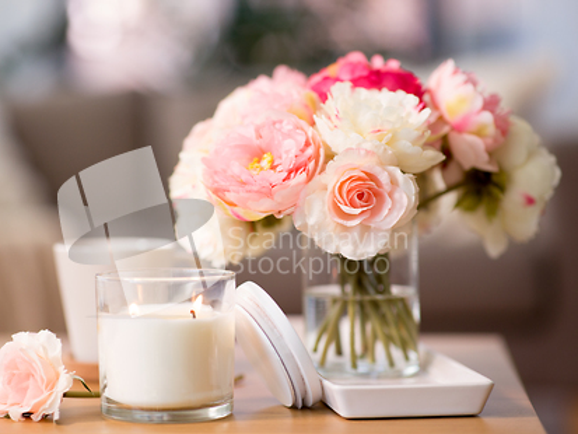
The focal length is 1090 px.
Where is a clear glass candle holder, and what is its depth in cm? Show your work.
Position in the image: (167, 345)
Opposite edges: (165, 269), (167, 422)
Size in the image = √((167 − 165)² + (422 − 269)²) = 153 px
True size ≈ 9.5 cm
Distance = focal length × true size / size in the image = 1090 × 9.5 / 153 = 67.7 cm
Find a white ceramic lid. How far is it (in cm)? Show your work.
Position in the image: (275, 347)
Opposite edges: (240, 286), (308, 405)
Size in the image = √((308 − 240)² + (405 − 286)²) = 137 px
True size ≈ 9.0 cm
Distance = focal length × true size / size in the image = 1090 × 9.0 / 137 = 71.6 cm
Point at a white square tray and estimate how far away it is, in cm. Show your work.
Position in the image: (412, 392)
Opposite edges: (323, 399), (491, 385)
Size in the image = √((491 − 323)² + (399 − 385)²) = 169 px
True size ≈ 10.8 cm
Distance = focal length × true size / size in the image = 1090 × 10.8 / 169 = 69.7 cm
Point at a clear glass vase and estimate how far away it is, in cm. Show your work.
Position in the image: (364, 311)
Opposite edges: (353, 375), (398, 233)
Size in the image = √((398 − 353)² + (375 − 233)²) = 149 px
True size ≈ 11.1 cm
Distance = focal length × true size / size in the image = 1090 × 11.1 / 149 = 81.2 cm
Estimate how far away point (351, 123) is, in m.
0.710
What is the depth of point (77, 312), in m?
0.822
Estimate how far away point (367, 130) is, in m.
0.707
